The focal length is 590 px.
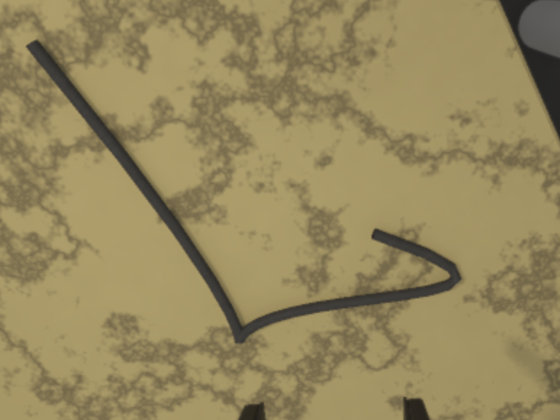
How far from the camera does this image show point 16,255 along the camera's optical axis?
0.327 meters

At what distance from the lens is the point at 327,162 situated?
11.67 inches

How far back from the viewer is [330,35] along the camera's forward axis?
273 millimetres

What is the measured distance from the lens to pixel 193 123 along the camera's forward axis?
11.58 inches

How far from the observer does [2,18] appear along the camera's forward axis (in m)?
0.283

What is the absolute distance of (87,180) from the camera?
0.309 m

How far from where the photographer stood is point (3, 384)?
0.359 meters

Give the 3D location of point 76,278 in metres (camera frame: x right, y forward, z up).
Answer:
(-0.106, 0.330, -0.036)

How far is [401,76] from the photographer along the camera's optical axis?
0.911ft

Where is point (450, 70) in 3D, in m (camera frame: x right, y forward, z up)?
(0.082, 0.275, 0.067)

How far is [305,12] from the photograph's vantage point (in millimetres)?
271
